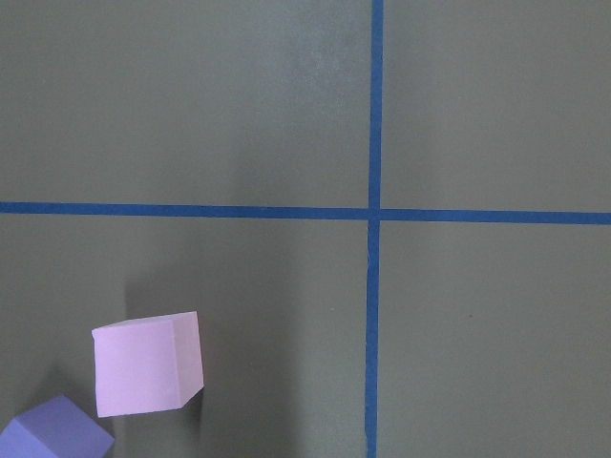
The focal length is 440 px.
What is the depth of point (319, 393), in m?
0.368
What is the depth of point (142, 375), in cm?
31.2
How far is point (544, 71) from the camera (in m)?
0.381
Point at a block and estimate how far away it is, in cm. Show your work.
Pixel: (149, 371)
Edge pixels: (96, 370), (201, 358)
Size in pixels = √((201 - 96)² + (370 - 358)²) = 106 px
Real size ≈ 8.1 cm
Distance from the camera = focal length · real size / size in pixels = 440 · 8.1 / 106 = 33.6 cm
